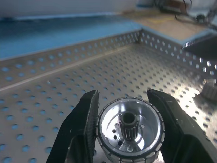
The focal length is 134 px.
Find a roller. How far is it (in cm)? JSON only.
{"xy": [128, 131], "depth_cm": 7.5}
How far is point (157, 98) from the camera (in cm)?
8.5
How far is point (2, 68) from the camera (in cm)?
16.8
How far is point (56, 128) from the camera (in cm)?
14.6
